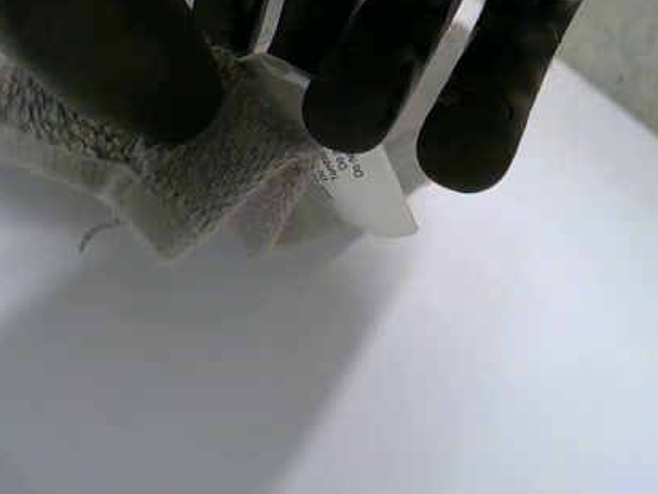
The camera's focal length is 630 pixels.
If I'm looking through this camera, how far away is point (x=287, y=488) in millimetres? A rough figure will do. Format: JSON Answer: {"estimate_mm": 148}
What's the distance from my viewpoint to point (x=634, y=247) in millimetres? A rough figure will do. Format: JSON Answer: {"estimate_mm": 343}
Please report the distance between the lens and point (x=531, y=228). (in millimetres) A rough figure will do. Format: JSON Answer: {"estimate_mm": 290}
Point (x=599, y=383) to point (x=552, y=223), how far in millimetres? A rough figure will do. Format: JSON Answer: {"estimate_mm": 89}
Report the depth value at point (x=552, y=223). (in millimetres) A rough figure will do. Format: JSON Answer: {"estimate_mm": 307}
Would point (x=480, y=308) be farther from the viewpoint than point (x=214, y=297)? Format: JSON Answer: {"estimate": true}
